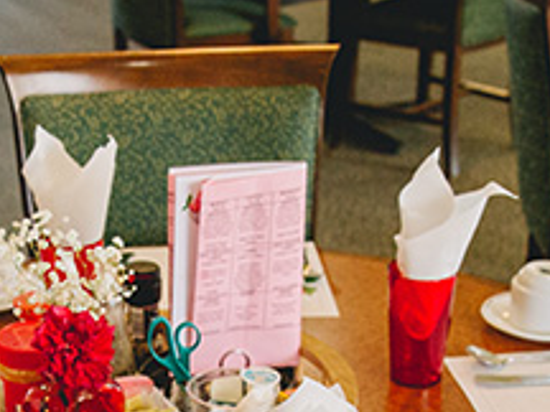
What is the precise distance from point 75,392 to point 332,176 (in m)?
2.85

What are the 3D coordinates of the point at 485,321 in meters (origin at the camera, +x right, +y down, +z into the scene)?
(0.26, 0.14, 1.58)

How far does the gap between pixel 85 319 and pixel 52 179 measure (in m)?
0.32

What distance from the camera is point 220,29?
3.81 metres

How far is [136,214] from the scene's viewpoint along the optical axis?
1.89 m

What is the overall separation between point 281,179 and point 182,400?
0.24 m

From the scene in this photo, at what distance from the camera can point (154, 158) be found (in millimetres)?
1881

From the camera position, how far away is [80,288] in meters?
1.13

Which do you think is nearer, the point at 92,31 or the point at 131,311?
the point at 131,311

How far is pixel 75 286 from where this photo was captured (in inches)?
44.4

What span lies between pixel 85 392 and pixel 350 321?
50 cm

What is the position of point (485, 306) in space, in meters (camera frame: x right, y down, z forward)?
(0.26, 0.13, 1.60)

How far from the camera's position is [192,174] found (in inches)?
48.3

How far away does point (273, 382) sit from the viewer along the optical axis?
1194 mm

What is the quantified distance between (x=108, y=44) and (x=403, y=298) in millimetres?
4109

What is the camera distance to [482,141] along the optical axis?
4.27 metres

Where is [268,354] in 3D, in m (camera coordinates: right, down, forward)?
(-0.01, 0.16, 1.33)

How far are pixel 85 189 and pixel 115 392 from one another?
1.02 feet

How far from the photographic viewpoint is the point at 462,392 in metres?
1.42
